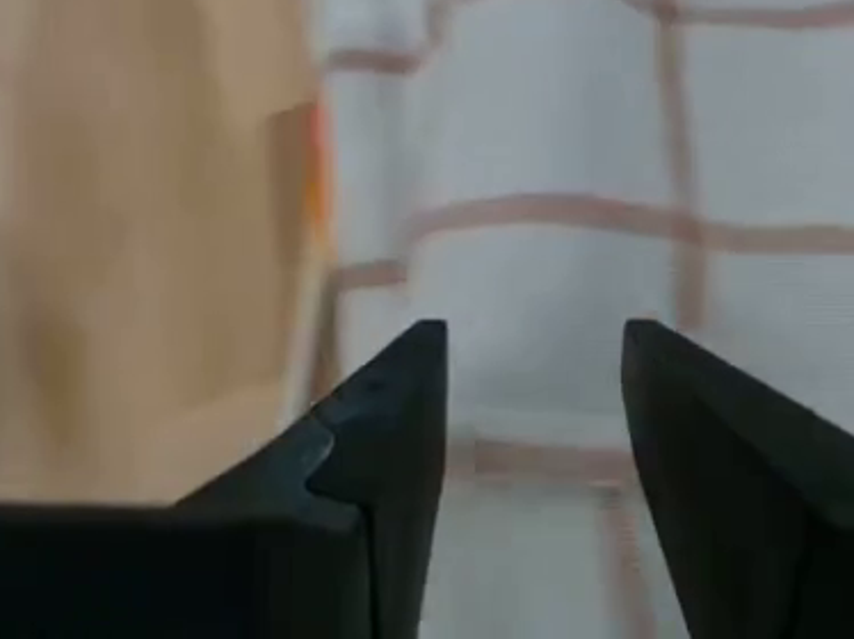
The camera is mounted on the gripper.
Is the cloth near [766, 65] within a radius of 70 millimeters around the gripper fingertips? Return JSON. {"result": false}
